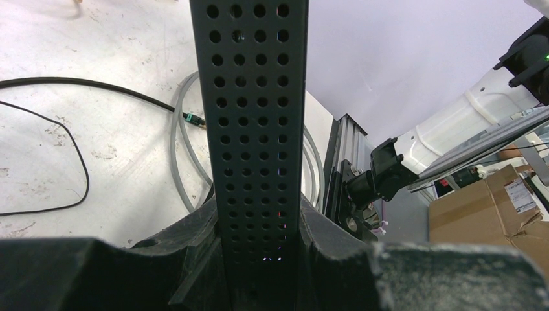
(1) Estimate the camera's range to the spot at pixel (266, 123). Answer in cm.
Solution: Around 7.9 centimetres
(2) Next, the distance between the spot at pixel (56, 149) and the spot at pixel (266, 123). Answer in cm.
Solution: Around 29.7 centimetres
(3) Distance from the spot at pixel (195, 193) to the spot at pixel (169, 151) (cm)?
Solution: Around 6.5 centimetres
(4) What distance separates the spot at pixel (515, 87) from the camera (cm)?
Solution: Around 36.8 centimetres
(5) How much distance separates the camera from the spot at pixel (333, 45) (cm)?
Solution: Around 71.3 centimetres
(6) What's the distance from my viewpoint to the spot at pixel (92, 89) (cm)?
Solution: Around 34.1 centimetres
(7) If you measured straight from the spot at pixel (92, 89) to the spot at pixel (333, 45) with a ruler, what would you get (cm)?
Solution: Around 56.7 centimetres
